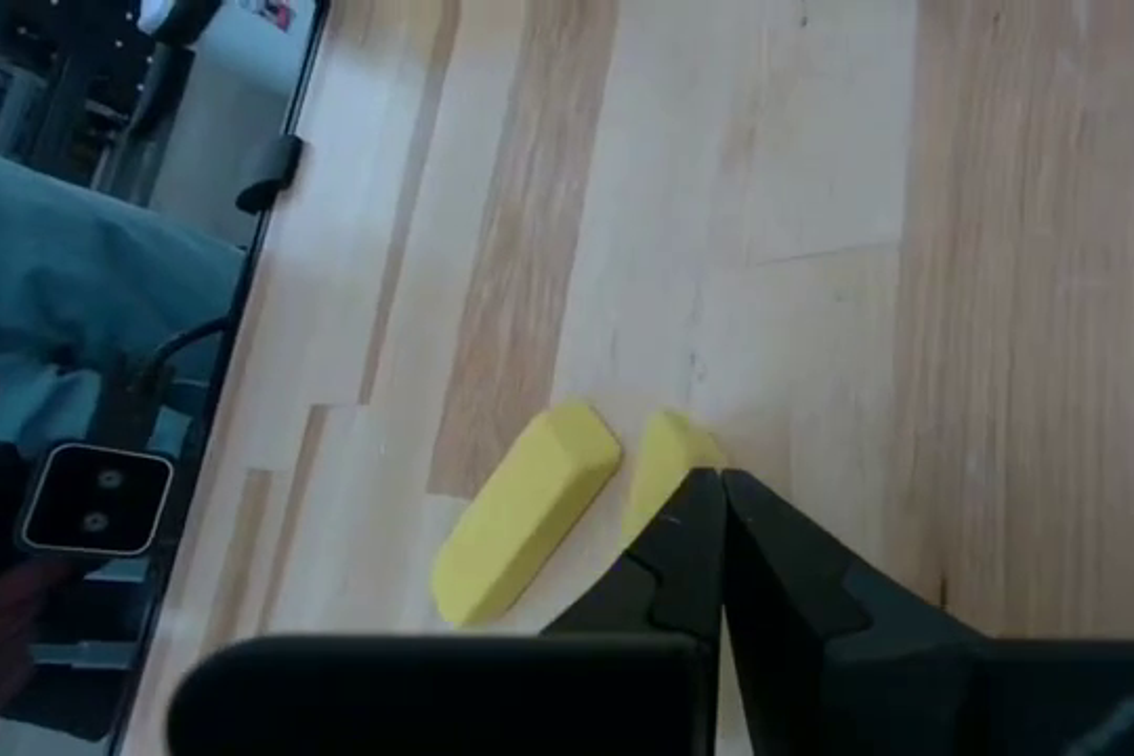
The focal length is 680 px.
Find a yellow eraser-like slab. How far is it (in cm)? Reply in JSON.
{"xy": [555, 471], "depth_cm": 14.9}
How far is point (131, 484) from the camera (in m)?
0.292
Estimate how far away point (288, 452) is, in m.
0.262
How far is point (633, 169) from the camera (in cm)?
17.7
